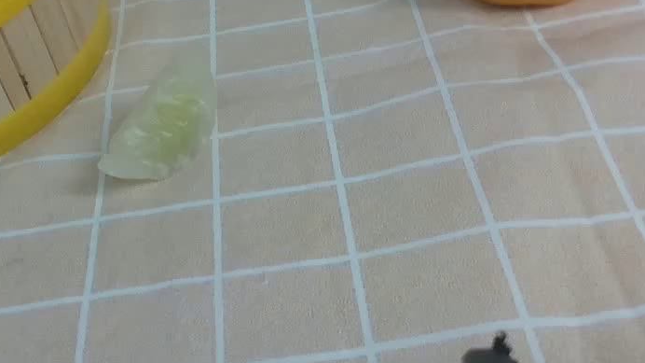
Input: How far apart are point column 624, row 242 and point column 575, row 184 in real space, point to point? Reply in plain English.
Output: Around 0.031 metres, point to point.
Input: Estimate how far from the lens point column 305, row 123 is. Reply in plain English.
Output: It's 0.358 metres away.
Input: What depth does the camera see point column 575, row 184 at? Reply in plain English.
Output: Around 0.315 metres.
